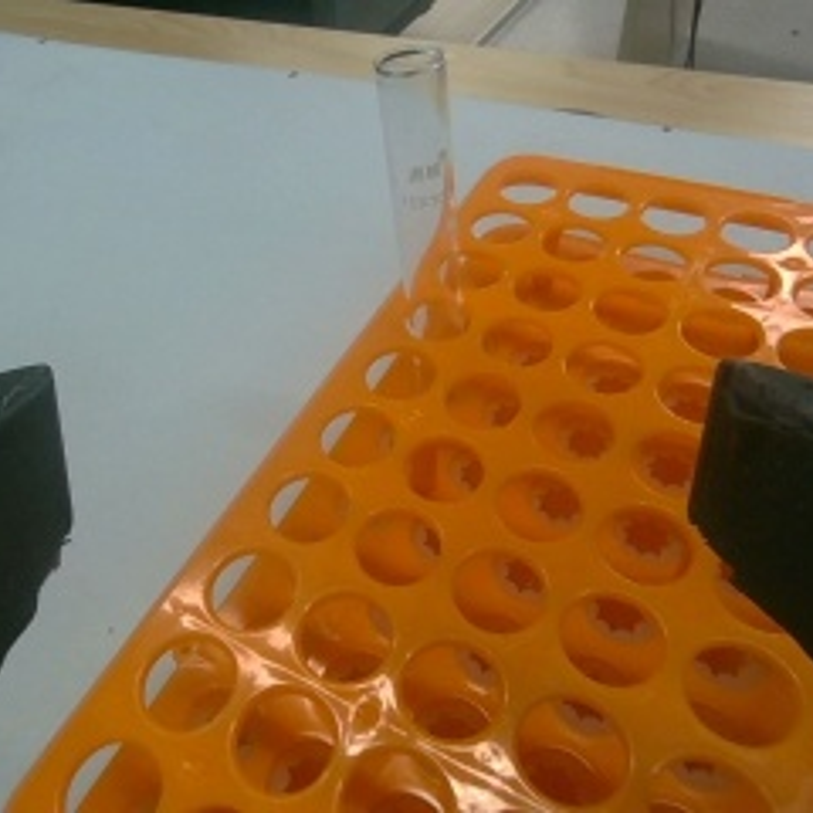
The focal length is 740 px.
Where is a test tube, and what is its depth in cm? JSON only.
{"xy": [411, 69], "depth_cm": 15.3}
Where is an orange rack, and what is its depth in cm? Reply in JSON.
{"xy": [452, 635], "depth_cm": 14.0}
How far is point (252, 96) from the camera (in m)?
0.40
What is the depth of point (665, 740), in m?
0.12
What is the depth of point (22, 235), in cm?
33.9
